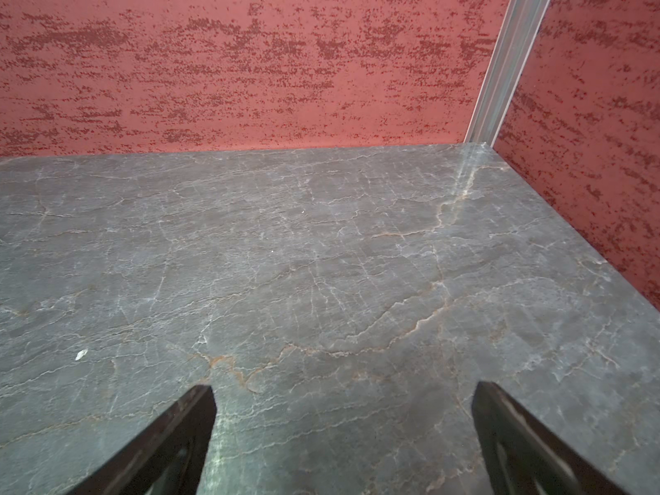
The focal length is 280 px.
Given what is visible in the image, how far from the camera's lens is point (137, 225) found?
291 mm

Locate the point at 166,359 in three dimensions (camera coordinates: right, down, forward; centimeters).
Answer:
(-11.2, 7.2, 19.7)

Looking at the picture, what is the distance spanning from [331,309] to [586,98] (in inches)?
14.16

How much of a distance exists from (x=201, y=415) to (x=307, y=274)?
0.525ft

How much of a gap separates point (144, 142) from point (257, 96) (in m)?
0.179

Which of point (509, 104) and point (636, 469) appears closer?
point (636, 469)

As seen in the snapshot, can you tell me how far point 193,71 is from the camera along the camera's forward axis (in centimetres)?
36.8

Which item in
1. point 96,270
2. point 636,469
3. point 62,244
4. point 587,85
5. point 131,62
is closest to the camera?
point 636,469

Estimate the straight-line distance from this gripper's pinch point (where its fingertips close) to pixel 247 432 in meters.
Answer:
0.103

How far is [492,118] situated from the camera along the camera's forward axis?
42.1cm

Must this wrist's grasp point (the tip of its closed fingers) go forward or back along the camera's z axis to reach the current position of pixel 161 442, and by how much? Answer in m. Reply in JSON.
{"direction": "back", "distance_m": 0.023}

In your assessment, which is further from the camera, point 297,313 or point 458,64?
point 458,64

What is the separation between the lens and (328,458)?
159 millimetres

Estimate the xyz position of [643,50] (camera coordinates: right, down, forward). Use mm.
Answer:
(295, -172, 246)

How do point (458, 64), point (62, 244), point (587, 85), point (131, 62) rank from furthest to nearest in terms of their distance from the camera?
point (458, 64)
point (131, 62)
point (587, 85)
point (62, 244)

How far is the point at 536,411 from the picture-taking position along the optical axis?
17.3 cm

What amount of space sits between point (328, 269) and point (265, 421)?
0.119m

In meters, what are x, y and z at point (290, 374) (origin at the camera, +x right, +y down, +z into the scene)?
(-0.026, 0.080, 0.190)

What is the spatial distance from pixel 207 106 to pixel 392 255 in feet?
1.077

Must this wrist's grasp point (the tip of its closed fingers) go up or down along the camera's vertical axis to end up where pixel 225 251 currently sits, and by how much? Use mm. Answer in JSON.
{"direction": "up", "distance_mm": 46}

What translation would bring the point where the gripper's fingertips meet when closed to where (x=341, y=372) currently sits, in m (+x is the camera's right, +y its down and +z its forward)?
(0.004, 0.030, 0.095)

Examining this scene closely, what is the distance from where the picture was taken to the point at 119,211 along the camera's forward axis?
0.306 metres

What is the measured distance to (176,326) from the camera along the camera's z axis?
0.214 metres

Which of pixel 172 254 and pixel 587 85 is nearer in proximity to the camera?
pixel 172 254

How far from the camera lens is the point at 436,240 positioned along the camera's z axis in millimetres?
278

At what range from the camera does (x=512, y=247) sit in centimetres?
27.4

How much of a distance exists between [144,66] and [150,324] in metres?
0.321
